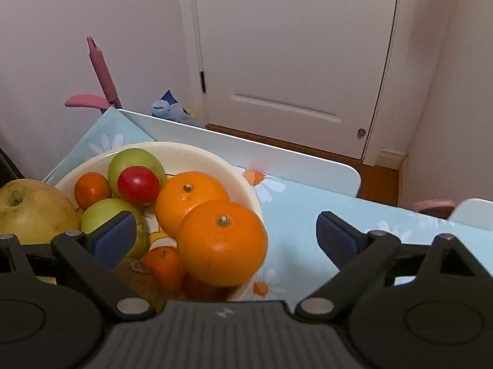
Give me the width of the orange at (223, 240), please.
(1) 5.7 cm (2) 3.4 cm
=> 1
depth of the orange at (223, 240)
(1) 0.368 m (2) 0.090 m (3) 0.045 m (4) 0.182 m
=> 4
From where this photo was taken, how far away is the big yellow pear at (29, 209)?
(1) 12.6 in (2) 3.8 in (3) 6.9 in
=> 3
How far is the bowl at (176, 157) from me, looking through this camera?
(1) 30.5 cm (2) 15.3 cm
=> 1
